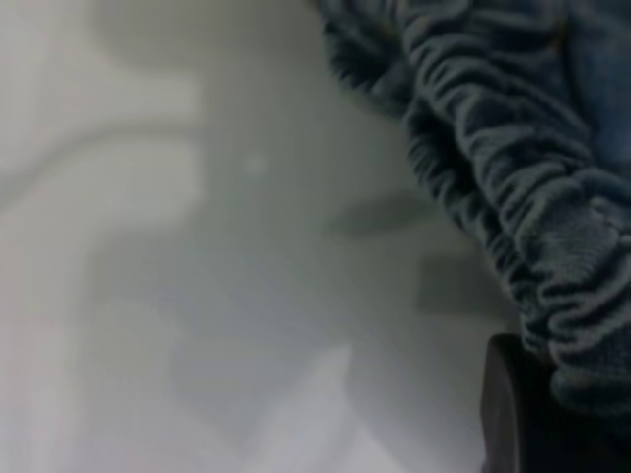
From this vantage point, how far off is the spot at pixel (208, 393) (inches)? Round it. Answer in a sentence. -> Seen from the camera, the spot at pixel (208, 393) lies at a depth of 7 inches.
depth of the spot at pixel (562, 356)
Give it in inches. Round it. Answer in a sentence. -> Measured from the camera, the spot at pixel (562, 356) is 4 inches away.
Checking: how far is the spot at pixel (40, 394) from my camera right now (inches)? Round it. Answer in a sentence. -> Seen from the camera, the spot at pixel (40, 394) lies at a depth of 7 inches.
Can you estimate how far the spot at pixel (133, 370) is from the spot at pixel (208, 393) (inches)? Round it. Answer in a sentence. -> The estimated distance from the spot at pixel (133, 370) to the spot at pixel (208, 393) is 1 inch.
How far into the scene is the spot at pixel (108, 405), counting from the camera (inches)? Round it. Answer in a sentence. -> From the lens, the spot at pixel (108, 405) is about 7 inches away.
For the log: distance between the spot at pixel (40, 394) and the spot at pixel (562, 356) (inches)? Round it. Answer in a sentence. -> Measured point to point, the spot at pixel (40, 394) and the spot at pixel (562, 356) are 5 inches apart.
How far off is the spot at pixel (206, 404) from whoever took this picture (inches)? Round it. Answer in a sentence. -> The z-distance from the camera to the spot at pixel (206, 404) is 7 inches.
